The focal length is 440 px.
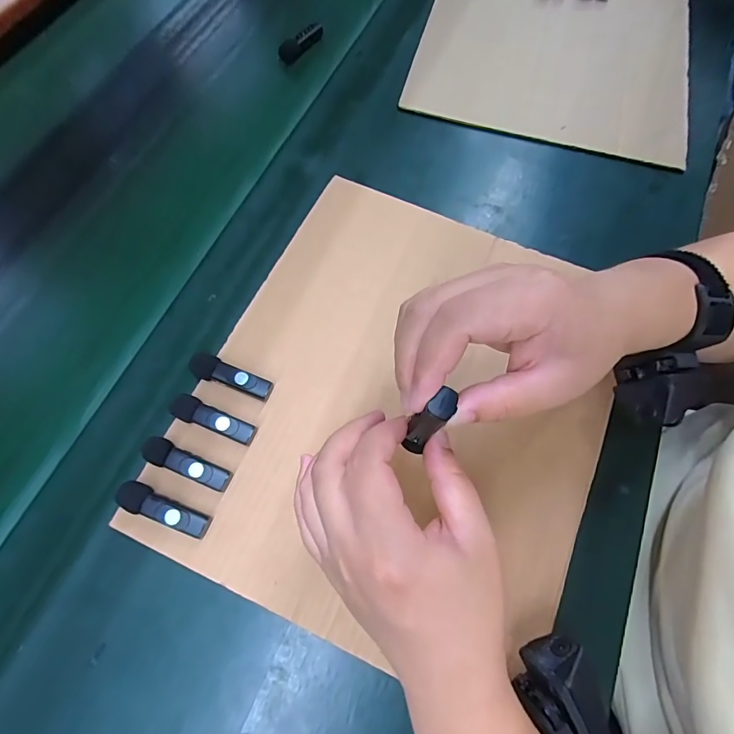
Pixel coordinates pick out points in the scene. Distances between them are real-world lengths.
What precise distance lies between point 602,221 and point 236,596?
44.2cm

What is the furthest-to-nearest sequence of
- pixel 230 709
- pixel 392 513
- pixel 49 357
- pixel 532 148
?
pixel 532 148, pixel 49 357, pixel 230 709, pixel 392 513

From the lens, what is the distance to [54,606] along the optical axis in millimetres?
283

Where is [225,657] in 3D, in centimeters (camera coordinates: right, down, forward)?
(-9.0, 18.5, 27.8)

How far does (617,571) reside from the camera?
302 mm

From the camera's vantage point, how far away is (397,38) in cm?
48.3

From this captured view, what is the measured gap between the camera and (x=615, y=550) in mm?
308

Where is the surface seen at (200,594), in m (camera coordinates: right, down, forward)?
(-0.110, 0.150, 0.287)

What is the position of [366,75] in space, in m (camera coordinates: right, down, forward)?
(0.000, -0.313, 0.469)

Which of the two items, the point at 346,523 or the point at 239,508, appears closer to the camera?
the point at 346,523

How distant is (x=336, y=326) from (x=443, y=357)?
7.45 inches

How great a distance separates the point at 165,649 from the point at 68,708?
0.197ft

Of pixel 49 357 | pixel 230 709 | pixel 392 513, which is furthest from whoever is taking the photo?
pixel 49 357

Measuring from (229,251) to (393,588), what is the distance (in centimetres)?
30.8

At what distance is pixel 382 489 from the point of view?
18.6cm

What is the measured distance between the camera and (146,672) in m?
0.273

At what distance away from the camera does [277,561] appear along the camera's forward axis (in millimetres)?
298

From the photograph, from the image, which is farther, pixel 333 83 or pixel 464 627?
pixel 333 83

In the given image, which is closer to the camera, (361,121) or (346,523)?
(346,523)

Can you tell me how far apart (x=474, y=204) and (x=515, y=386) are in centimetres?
27.7

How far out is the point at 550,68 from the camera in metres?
0.552

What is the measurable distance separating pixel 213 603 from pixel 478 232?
1.199 feet

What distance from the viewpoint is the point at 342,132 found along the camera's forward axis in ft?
1.454
